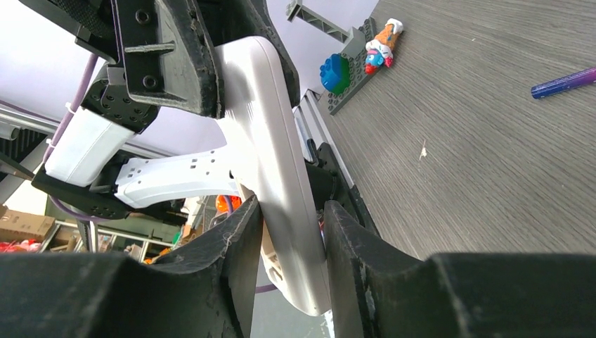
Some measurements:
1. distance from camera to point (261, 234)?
That's 14.1 centimetres.
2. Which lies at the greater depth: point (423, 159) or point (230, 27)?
Point (423, 159) is further away.
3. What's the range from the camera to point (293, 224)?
12.2 centimetres or so.
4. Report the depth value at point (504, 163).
Around 24.8 centimetres.
